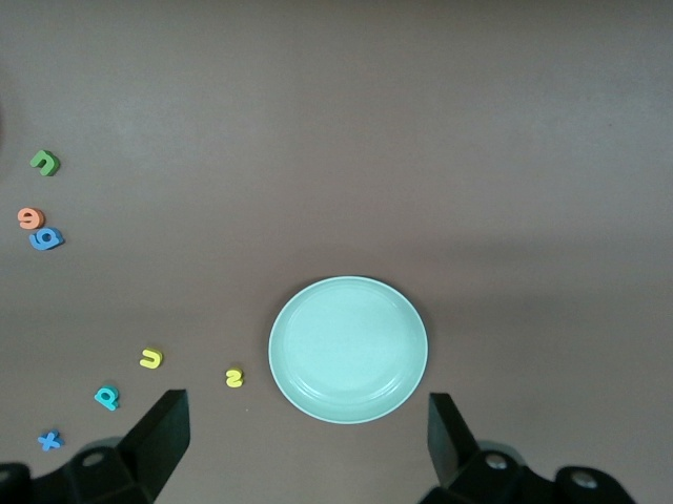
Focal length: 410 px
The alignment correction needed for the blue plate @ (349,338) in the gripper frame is 2.8 cm right and 9.1 cm down.
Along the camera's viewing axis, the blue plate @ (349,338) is 52.3 cm out.
